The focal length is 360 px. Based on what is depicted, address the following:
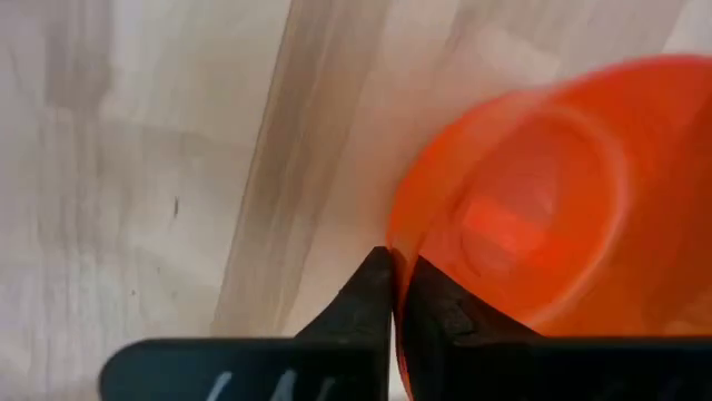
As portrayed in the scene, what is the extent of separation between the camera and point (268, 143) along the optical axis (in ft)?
0.337

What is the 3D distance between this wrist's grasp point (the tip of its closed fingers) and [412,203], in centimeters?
2.4

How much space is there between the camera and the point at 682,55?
15.6 centimetres

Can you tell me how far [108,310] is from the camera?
10.4cm

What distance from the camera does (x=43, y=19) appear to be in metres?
0.075

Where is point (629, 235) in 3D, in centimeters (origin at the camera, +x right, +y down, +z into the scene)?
(10.7, 1.2, 14.1)

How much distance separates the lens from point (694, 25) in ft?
0.494

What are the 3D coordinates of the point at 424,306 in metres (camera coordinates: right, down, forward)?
(0.013, 0.020, 0.070)

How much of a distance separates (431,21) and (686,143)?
0.333 feet

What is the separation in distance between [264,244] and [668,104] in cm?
14.3

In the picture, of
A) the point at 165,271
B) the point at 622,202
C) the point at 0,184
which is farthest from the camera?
the point at 622,202

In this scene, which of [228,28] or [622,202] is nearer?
[228,28]

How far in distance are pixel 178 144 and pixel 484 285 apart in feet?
0.373

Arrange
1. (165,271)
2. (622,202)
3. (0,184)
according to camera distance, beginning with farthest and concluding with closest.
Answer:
1. (622,202)
2. (165,271)
3. (0,184)

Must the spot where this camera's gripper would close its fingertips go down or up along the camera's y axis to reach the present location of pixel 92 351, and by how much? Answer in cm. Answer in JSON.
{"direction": "down", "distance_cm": 2.5}

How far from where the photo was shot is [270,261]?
0.118m

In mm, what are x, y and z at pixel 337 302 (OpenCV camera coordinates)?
(-4, 19, 71)

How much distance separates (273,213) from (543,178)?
9.6cm

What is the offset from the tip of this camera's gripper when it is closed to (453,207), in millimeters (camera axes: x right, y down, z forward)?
(23, -18, 15)

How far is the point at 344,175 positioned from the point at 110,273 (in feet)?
0.239

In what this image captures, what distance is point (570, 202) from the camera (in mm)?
135

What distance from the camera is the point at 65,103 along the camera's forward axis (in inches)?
3.21

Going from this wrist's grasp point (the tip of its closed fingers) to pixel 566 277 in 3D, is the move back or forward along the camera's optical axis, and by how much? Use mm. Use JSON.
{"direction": "forward", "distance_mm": 34}

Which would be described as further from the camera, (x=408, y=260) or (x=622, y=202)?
(x=622, y=202)

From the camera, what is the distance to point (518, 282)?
0.140 meters

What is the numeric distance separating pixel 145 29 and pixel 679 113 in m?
0.163

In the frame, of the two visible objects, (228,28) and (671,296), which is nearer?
(228,28)
